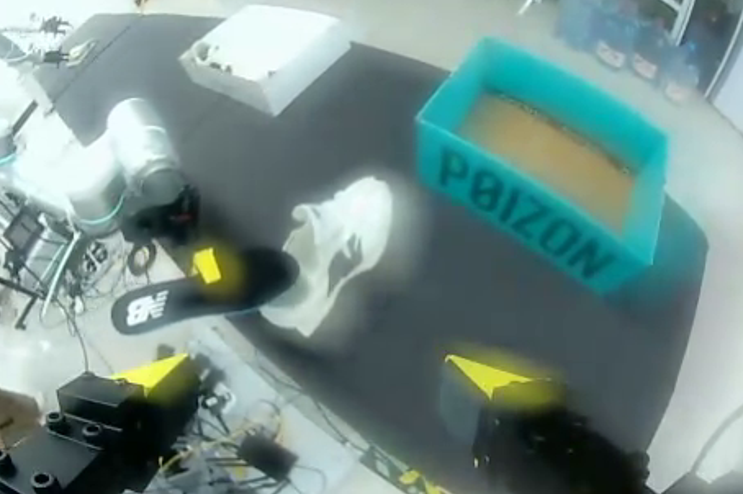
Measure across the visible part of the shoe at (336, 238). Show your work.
Real size: about 26.0 cm
Edge pixels: (304, 334), (355, 182)
Size in the image = sqrt((355 - 304)^2 + (334 - 182)^2) = 160 px
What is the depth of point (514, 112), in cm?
60.0
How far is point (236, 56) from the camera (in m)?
0.763
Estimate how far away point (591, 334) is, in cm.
41.6
